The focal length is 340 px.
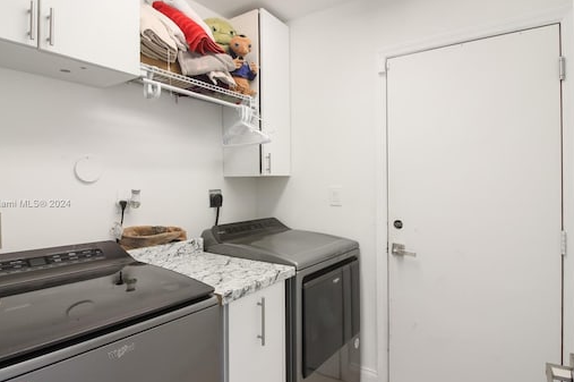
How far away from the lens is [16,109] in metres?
1.41

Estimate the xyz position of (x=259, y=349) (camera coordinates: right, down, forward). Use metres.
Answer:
(-0.12, 0.68, 1.41)

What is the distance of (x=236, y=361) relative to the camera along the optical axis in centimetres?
129

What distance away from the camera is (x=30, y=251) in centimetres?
129

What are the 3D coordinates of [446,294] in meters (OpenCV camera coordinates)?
(0.93, 0.60, 1.92)

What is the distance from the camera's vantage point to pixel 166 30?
1.64 meters

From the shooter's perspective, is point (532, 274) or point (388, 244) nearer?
point (532, 274)

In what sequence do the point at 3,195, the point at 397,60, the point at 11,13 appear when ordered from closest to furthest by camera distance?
the point at 11,13 < the point at 3,195 < the point at 397,60

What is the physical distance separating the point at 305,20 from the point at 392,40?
687 millimetres

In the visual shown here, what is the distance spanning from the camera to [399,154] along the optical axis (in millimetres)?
2070

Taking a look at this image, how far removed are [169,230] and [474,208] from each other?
5.55ft

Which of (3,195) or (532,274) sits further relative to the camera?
(532,274)

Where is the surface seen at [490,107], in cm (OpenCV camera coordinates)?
(108, -44, 179)

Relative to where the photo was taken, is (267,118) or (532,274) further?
(267,118)

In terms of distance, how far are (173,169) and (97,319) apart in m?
1.28

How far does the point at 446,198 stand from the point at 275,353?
1.26 meters

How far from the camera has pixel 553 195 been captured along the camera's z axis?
1.65 metres

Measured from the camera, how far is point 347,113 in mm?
2260

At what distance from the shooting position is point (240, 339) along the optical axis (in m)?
1.32

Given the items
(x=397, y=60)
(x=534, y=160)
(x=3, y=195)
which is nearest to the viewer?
(x=3, y=195)

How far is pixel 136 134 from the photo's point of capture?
1.86 metres

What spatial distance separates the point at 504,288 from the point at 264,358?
4.31 feet

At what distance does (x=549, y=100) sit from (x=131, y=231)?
7.23 feet
